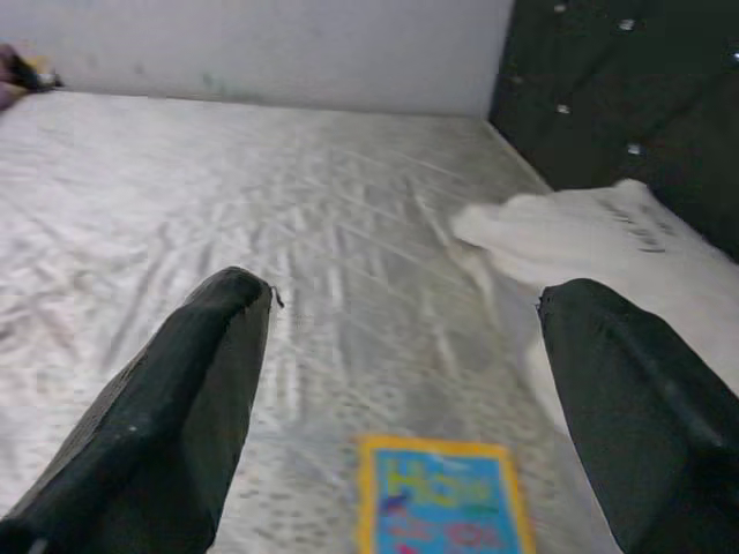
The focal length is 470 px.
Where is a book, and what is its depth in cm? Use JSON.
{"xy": [437, 496], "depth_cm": 45.7}
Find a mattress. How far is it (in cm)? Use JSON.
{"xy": [132, 196], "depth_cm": 86.9}
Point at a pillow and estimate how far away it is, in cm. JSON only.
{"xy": [614, 237], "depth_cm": 57.9}
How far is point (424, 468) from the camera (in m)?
0.481
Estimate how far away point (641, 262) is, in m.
0.533
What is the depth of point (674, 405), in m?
0.063
